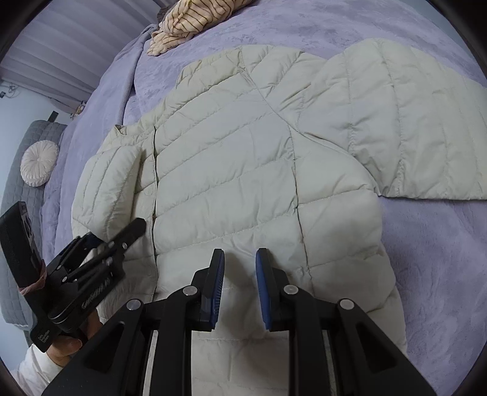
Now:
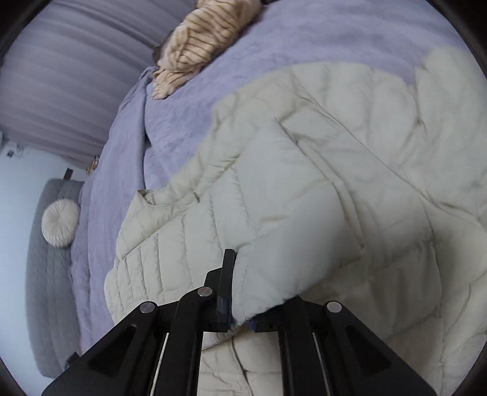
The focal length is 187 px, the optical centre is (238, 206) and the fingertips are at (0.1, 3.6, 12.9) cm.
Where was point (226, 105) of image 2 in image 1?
[190, 67]
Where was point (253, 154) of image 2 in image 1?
[196, 101]
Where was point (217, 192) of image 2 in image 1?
[168, 123]
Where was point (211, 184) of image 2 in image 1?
[166, 119]
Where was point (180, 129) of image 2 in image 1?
[160, 83]
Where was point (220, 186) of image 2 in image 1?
[170, 121]
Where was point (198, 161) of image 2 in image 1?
[163, 105]
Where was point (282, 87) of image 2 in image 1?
[229, 59]
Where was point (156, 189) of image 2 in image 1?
[129, 124]
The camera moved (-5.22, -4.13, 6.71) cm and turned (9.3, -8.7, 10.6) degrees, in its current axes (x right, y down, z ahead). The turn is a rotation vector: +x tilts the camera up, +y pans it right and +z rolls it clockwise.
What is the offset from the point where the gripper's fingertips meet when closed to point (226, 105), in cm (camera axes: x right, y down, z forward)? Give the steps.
Match in image 1: (190, 67)
Lens distortion: too large to triangulate
Depth ≈ 17.3 cm
Right of the camera ≈ -1.3 cm
Down from the camera ≈ -10.5 cm
Offset = (right, down, depth) - fingertips = (-1.3, -10.5, 17.3) - (0.1, 3.6, 12.9) = (-1.4, -14.1, 4.4) cm
Would closing now pinch that exact spot? no
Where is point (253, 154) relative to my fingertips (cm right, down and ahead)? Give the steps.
Match in image 1: (196, 101)
Lens distortion: too large to triangulate
Depth ≈ 14.0 cm
Right of the camera = (x - centre x) · depth / focal length = (253 - 238) · 14.0 / 187 = 1.1 cm
Down from the camera = (y - centre y) · depth / focal length = (154 - 206) · 14.0 / 187 = -3.9 cm
Offset = (right, down, depth) - fingertips = (1.1, -3.9, 14.0) - (0.1, 3.6, 12.9) = (1.0, -7.5, 1.1) cm
Would closing now pinch that exact spot? no
